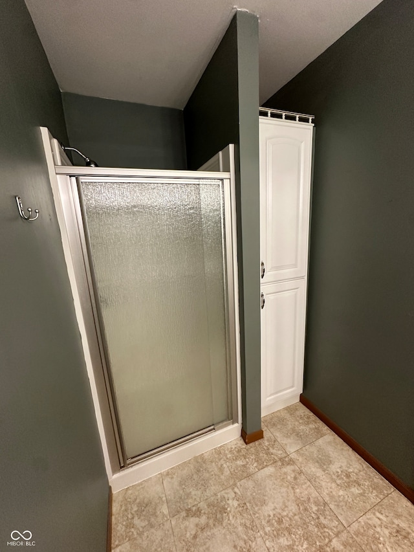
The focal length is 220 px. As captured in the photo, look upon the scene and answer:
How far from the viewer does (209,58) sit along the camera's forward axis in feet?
4.51

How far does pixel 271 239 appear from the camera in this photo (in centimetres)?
150

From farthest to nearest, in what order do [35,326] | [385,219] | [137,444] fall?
1. [137,444]
2. [385,219]
3. [35,326]

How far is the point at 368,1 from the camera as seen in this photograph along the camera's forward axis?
1066 millimetres

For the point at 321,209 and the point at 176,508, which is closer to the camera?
the point at 176,508

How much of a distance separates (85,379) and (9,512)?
0.71 m

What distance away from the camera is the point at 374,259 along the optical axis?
1.25 metres

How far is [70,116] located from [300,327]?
240 cm

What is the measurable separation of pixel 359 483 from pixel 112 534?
1377 millimetres

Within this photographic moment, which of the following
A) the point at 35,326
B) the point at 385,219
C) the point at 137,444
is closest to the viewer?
the point at 35,326

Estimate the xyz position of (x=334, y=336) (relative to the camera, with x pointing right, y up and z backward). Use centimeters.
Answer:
(88, -42, -156)

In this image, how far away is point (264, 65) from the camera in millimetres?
1479

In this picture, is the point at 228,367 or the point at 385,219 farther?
the point at 228,367

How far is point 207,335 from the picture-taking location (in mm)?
1461

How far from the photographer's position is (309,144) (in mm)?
1507

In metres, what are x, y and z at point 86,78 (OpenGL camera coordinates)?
(-0.82, 1.34, -1.52)

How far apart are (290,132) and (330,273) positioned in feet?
3.11

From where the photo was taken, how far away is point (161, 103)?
6.14 ft

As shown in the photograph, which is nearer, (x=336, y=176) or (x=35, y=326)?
(x=35, y=326)

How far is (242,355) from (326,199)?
1178 millimetres

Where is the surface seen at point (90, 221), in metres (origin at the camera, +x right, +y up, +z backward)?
(-0.57, 0.26, -1.09)

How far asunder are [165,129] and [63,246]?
1.50 meters

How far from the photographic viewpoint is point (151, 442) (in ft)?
4.65
